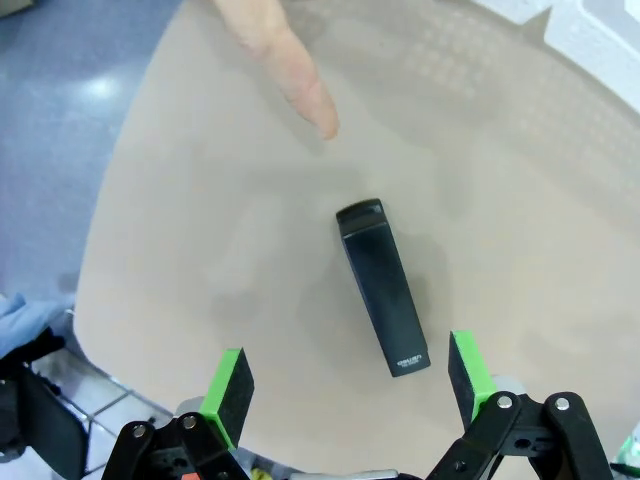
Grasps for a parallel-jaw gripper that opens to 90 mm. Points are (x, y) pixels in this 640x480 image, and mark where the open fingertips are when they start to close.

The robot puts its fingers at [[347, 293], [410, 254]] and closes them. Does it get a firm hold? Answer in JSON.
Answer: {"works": true}

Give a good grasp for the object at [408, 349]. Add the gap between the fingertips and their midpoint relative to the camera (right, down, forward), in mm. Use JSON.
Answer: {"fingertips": [[350, 307], [422, 282]], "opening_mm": 50, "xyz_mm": [43, 32, 232]}

